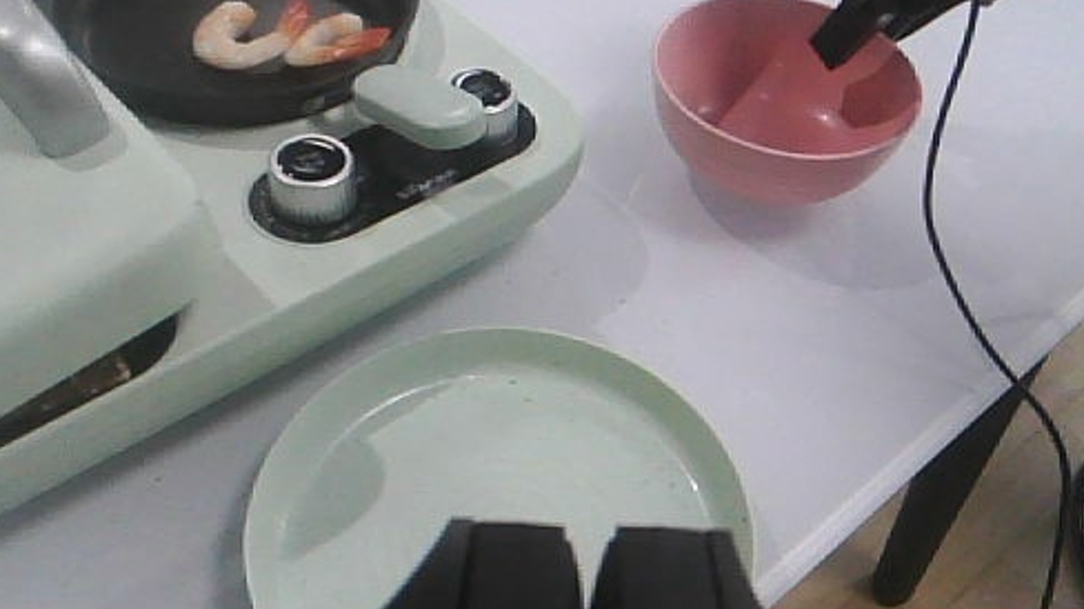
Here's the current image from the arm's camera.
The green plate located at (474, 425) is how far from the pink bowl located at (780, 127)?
They're about 255 millimetres apart.
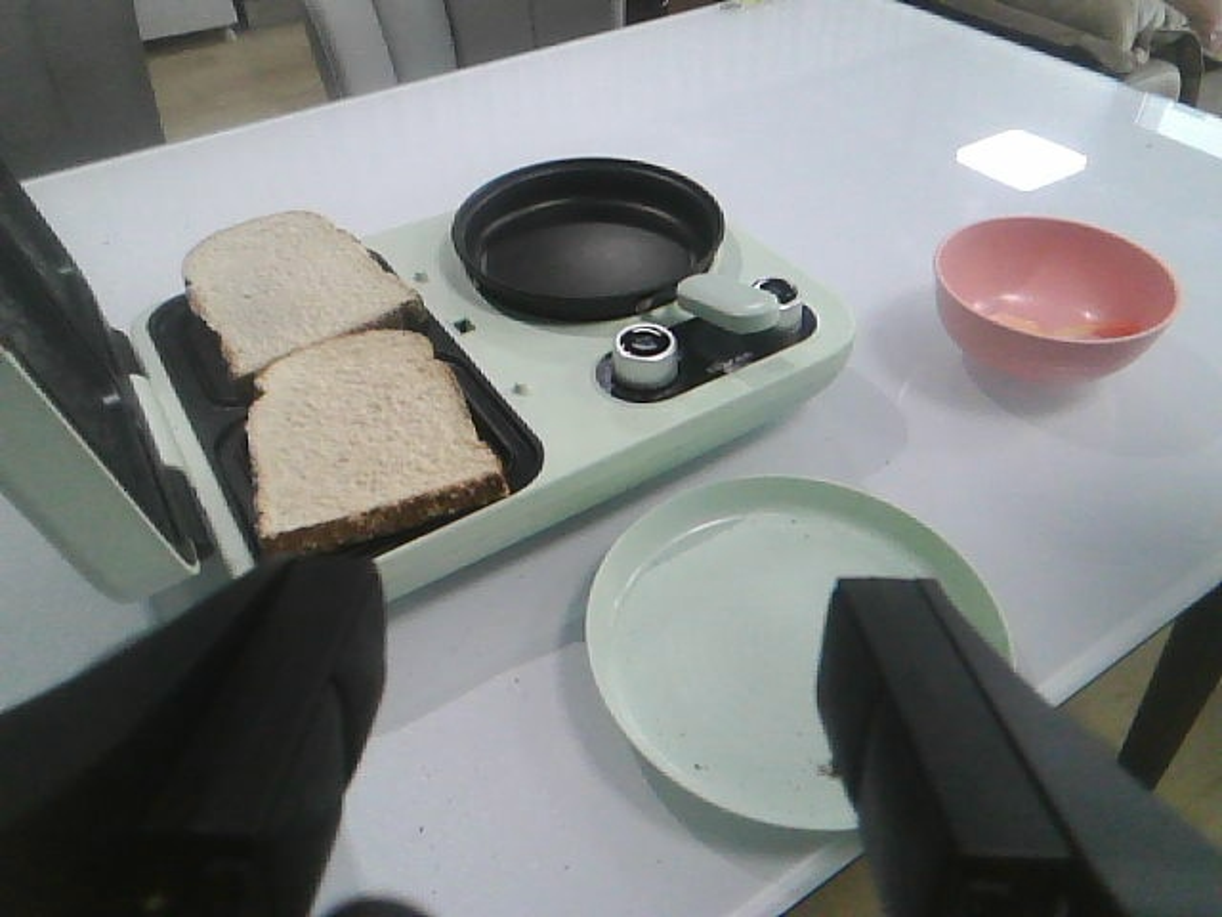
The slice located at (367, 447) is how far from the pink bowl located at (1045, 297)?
They're about 433 millimetres apart.
